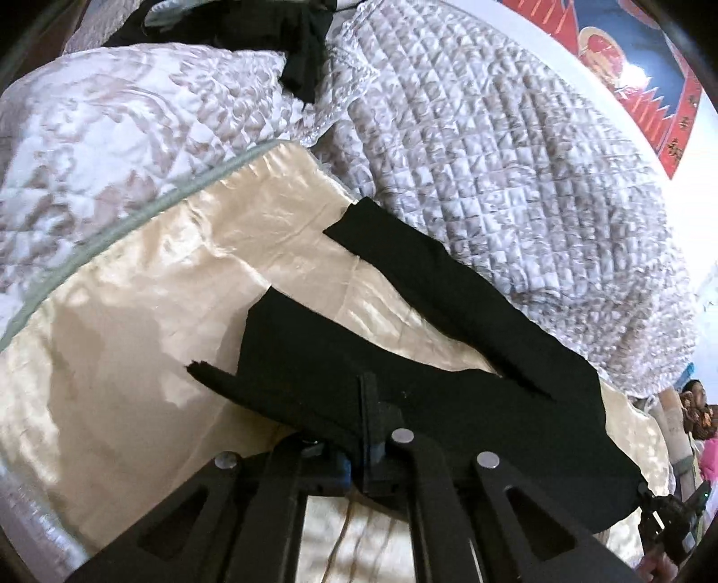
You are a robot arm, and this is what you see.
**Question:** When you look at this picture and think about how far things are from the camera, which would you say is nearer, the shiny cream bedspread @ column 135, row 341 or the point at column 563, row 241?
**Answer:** The shiny cream bedspread @ column 135, row 341 is closest.

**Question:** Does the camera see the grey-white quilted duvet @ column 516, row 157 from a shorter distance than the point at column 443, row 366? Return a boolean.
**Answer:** False

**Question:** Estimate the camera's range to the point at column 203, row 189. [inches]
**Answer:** About 8.4 in from the camera.

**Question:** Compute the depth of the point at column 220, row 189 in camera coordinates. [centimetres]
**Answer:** Maybe 22.9 cm.

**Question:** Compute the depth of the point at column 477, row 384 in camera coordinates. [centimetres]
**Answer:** That's 24.8 cm.

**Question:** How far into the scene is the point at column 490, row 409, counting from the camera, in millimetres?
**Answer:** Roughly 231 mm from the viewpoint.

